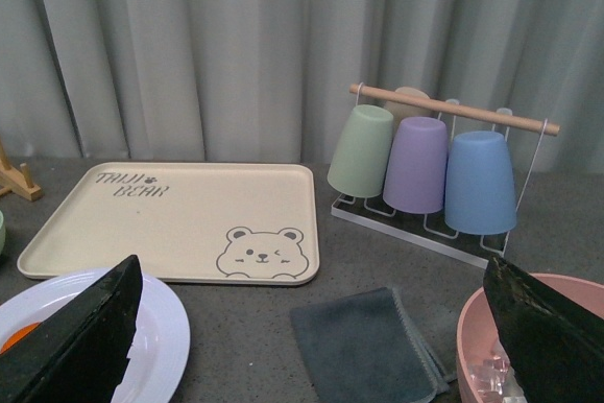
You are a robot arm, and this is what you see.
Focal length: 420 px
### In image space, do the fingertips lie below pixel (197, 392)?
no

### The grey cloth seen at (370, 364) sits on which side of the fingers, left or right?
right

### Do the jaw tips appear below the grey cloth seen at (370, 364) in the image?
no

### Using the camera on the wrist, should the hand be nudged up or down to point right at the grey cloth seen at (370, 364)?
down

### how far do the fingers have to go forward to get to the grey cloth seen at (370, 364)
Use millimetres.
173

